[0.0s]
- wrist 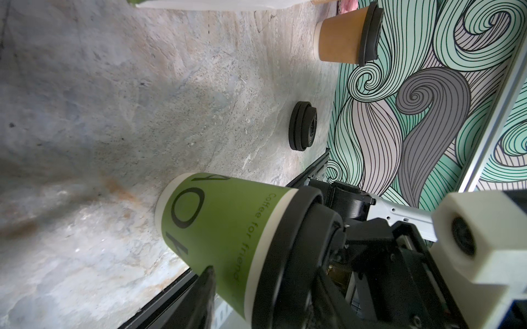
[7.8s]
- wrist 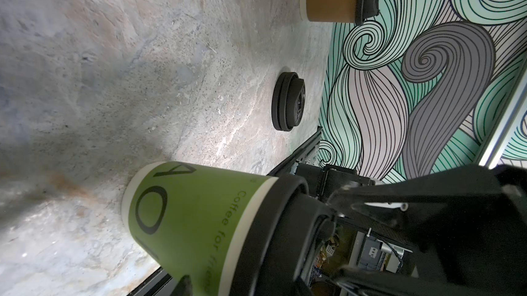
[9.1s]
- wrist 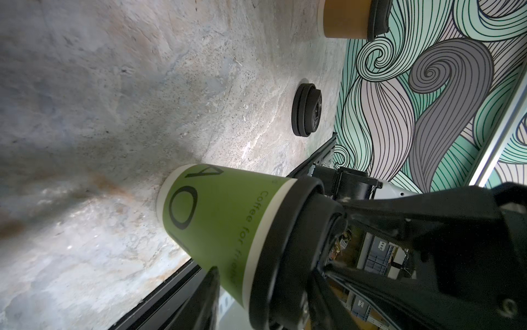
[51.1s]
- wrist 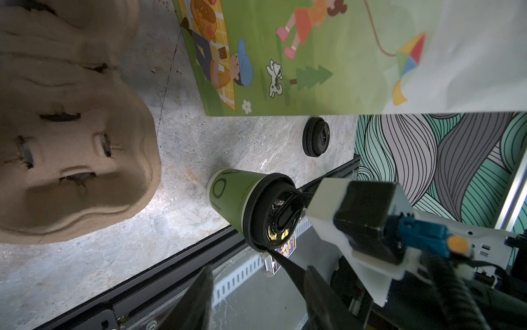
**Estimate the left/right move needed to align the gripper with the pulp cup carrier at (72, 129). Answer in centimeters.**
left: 14.8

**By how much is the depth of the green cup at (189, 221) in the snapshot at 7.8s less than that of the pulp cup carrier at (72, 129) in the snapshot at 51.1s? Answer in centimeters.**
4.3

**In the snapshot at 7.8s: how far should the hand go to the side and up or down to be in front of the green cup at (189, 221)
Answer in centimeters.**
left: 2.3, up: 1.8

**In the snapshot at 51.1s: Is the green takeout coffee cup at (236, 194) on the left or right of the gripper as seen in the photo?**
left

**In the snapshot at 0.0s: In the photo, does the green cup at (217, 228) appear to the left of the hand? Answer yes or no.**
Yes

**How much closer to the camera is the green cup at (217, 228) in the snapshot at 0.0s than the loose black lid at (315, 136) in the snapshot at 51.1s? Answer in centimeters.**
31.5

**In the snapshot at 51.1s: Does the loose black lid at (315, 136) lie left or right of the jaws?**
right

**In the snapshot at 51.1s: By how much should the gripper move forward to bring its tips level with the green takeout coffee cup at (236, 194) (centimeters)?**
12.0

